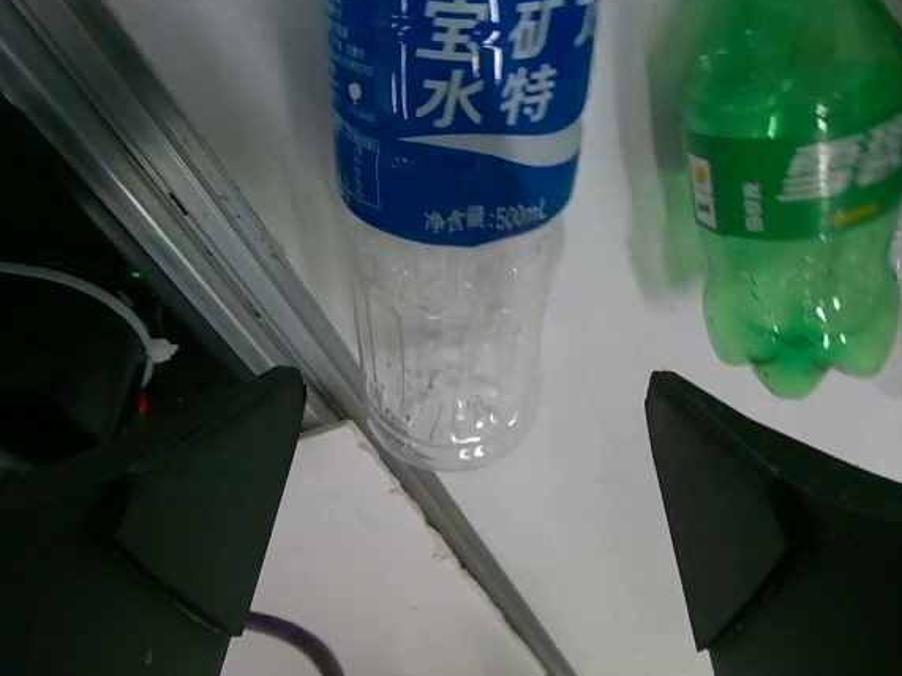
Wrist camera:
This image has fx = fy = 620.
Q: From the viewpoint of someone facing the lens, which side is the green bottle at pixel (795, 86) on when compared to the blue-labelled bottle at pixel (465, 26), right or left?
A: left
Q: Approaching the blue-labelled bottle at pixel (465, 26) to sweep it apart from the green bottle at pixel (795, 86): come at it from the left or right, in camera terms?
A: right
